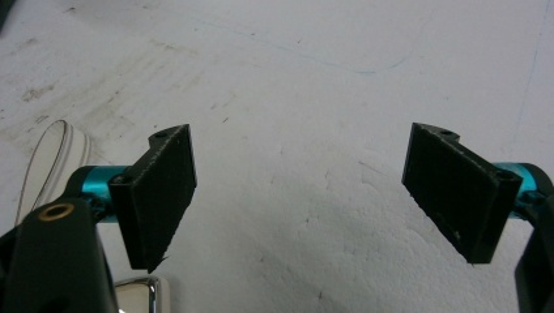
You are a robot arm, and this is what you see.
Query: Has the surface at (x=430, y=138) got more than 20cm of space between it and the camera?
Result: No
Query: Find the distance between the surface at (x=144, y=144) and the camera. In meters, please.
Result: Approximately 0.168m.
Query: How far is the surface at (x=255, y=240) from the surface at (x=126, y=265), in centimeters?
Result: About 6.1cm, straight-line.
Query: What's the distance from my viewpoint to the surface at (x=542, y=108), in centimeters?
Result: It's 15.9cm away.
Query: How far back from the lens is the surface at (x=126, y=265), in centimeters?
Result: 13.0cm from the camera.
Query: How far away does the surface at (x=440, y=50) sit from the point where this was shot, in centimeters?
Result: Looks like 19.4cm.
